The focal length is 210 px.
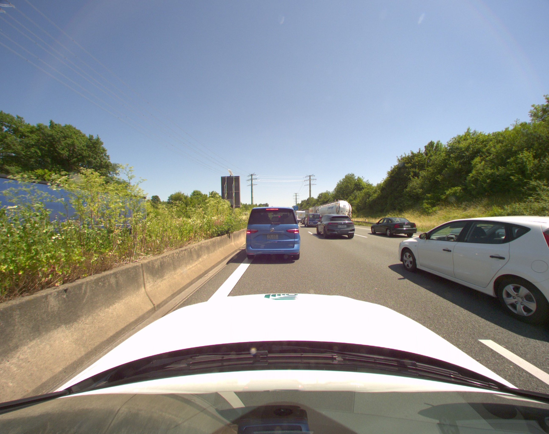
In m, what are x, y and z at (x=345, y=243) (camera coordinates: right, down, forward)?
(3.74, 1.51, 11.45)

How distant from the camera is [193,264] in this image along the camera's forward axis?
526cm

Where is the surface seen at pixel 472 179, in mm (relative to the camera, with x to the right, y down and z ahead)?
(21982, -4075, 23229)

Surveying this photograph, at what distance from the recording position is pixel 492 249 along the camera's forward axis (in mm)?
3328

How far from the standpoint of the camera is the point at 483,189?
21697 millimetres

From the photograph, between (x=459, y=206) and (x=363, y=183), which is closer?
(x=459, y=206)

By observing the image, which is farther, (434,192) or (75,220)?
(434,192)

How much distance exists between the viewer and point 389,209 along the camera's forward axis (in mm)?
37265

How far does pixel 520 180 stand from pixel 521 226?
23.7 m

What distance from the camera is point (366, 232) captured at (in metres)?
18.3

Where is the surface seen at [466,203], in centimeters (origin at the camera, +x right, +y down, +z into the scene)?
(2118, -137, 2314)

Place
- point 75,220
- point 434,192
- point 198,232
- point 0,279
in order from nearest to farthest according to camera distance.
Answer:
point 0,279, point 75,220, point 198,232, point 434,192

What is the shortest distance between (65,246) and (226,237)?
20.4 ft

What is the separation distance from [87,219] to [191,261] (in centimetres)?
242

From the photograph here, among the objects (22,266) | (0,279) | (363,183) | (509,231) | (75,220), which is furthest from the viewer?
(363,183)

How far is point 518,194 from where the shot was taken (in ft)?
58.4

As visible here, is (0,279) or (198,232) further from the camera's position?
(198,232)

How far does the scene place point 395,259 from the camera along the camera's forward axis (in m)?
7.04

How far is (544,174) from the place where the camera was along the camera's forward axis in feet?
54.8

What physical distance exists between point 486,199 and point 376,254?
21983 millimetres

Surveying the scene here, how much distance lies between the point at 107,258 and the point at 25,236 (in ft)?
3.02

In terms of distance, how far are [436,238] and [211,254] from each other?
20.0 feet

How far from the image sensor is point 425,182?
1266 inches
